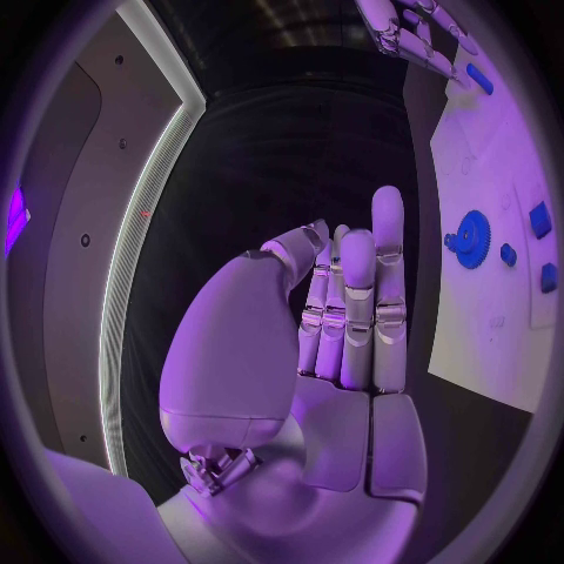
proximity winner the spot at pixel (170, 162) vs the spot at pixel (367, 216): spot at pixel (367, 216)
camera range to the spot at pixel (173, 185) (centimetres): 108
d_depth(the spot at pixel (172, 317), the spot at pixel (259, 241)) (centimetres): 13
